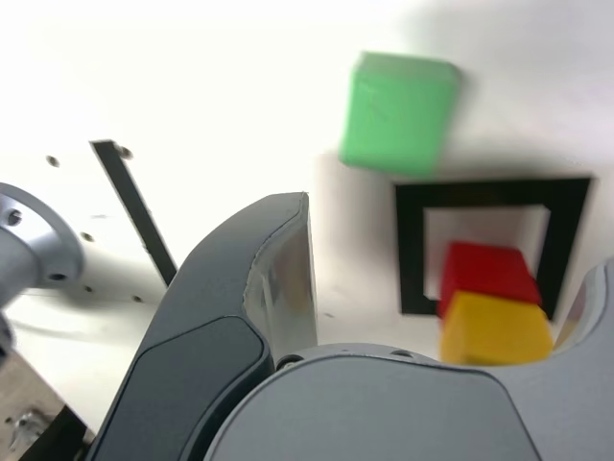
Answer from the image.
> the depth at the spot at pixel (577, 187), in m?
Approximately 0.186 m.
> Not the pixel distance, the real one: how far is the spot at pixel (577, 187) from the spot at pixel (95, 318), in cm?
Approximately 40.8 cm.
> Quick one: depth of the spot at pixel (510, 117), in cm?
Approximately 17.5 cm.
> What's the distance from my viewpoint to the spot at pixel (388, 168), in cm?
Approximately 16.3 cm.
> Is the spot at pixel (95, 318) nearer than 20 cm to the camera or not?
No.
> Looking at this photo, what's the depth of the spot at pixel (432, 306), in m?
Approximately 0.256 m.
